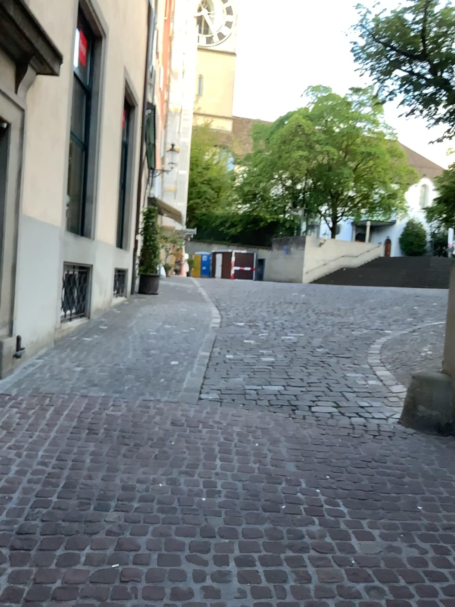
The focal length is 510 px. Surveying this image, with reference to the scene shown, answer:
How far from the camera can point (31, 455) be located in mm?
3195

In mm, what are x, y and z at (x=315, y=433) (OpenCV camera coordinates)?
(685, 1060, 3920)

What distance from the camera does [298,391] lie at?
4.87 metres

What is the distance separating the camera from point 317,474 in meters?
3.20

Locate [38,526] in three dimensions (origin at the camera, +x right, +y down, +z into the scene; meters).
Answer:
(-0.91, 1.10, 2.43)

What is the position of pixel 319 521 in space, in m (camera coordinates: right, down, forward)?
(0.48, 1.17, 2.63)

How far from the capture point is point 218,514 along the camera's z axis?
104 inches

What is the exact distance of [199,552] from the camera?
230 centimetres

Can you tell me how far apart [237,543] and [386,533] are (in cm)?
77

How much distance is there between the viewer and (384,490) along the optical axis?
301cm

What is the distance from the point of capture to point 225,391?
4.86 meters

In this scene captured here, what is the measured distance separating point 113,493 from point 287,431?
1.59 m

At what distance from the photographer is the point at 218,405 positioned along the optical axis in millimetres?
4500

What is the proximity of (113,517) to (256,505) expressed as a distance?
0.76m

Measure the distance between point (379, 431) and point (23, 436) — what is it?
266 centimetres

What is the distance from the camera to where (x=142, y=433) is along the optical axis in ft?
12.0
